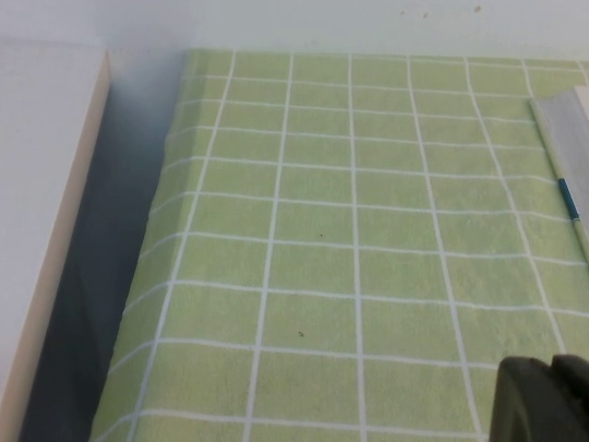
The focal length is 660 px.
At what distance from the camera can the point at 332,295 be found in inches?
13.65

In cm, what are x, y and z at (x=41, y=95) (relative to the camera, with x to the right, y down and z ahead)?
(-19.3, -9.6, 50.9)

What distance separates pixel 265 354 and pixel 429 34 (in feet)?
1.23

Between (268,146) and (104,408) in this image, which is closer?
(104,408)

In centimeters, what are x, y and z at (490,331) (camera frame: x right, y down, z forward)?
(9.8, 5.5, 33.0)

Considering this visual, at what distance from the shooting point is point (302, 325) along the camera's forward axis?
328mm

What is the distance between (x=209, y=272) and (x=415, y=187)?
0.15 m

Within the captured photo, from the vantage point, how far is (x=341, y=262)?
367mm

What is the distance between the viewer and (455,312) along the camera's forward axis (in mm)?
340

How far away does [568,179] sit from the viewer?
0.44 metres

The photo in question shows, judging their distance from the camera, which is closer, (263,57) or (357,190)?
(357,190)

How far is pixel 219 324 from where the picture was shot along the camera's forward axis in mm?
326

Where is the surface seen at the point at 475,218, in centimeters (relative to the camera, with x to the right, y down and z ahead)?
(11.0, -0.1, 40.4)

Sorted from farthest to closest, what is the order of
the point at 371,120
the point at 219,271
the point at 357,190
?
the point at 371,120, the point at 357,190, the point at 219,271

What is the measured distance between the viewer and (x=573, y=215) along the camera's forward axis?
0.41 metres

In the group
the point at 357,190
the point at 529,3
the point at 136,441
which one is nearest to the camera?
the point at 136,441

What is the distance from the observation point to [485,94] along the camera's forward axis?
1.769 ft

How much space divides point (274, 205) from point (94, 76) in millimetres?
226

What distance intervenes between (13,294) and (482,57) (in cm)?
44.1

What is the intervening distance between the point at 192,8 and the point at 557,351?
40.0 cm

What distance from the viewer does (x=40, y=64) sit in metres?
0.55

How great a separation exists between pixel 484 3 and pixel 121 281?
46.7 cm

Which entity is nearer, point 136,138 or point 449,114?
point 449,114
